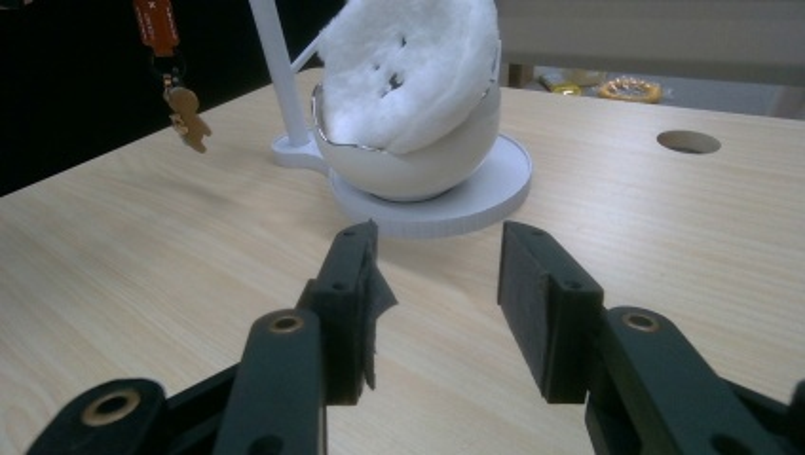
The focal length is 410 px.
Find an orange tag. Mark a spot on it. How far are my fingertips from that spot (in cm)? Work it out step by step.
Where the fingertips would meet: pixel (434, 251), depth ≈ 11.2 cm
Orange tag: pixel (158, 42), depth ≈ 30.5 cm
Ahead = object depth − fingertip depth = 30.5 − 11.2 = 19.3 cm
Right of the fingertips ≈ -19.0 cm
Down from the fingertips ≈ -14.4 cm
Distance = √(ahead² + right² + down²) = √(19.3² + (-19.0)² + (-14.4)²) = 30.7 cm
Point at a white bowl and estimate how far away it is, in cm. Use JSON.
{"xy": [412, 175], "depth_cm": 26.3}
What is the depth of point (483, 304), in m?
0.238
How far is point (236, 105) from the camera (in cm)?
56.5
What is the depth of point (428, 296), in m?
0.247
